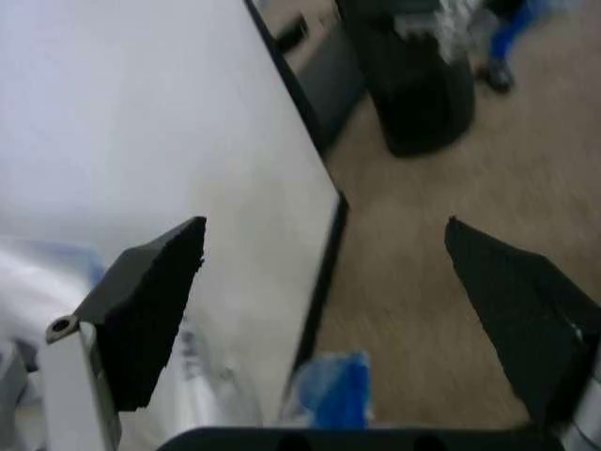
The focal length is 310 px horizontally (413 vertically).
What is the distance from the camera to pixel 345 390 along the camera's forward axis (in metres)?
0.30

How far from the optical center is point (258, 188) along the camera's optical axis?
0.57 m

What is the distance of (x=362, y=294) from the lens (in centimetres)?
66.8

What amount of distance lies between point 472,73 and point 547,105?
0.554 ft

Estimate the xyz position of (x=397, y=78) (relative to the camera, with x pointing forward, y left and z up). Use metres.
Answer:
(0.689, -0.222, 0.255)

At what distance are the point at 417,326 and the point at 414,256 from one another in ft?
0.41

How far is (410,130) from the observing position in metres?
0.75

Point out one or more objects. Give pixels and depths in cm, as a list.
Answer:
- bag [330, 396]: 29.9 cm

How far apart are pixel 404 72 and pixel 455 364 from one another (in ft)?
1.52

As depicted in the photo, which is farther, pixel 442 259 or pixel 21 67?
pixel 442 259

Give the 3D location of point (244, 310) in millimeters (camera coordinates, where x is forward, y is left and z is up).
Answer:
(521, 94, -106)

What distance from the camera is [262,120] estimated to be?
585 millimetres

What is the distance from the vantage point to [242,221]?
52.9cm

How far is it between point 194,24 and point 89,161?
234 millimetres

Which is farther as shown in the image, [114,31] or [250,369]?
[250,369]

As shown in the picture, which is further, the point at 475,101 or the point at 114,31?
the point at 475,101

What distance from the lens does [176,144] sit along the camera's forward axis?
0.44m

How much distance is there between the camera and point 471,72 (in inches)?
29.12
